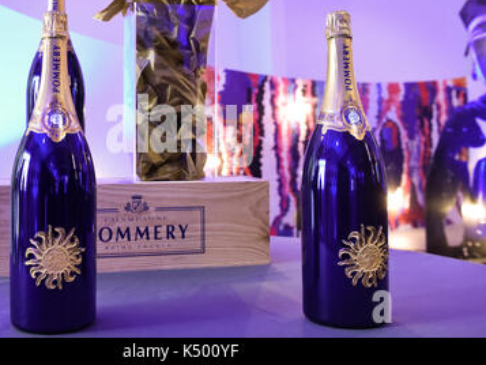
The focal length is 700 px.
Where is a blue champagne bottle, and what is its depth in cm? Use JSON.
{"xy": [52, 204], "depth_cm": 97.5}
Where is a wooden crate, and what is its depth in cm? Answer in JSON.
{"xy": [164, 224], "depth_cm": 142.2}
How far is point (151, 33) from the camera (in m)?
1.516
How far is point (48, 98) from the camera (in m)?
1.025
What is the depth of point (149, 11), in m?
1.505
